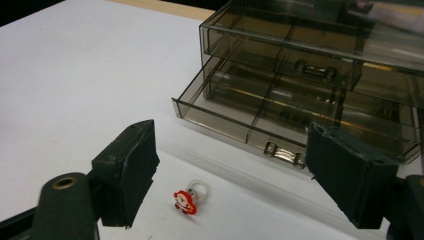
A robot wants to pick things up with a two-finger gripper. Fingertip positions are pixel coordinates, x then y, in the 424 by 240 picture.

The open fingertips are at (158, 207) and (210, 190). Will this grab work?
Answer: Yes

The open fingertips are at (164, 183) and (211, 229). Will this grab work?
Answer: Yes

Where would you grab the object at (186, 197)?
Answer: [[164, 208], [206, 194]]

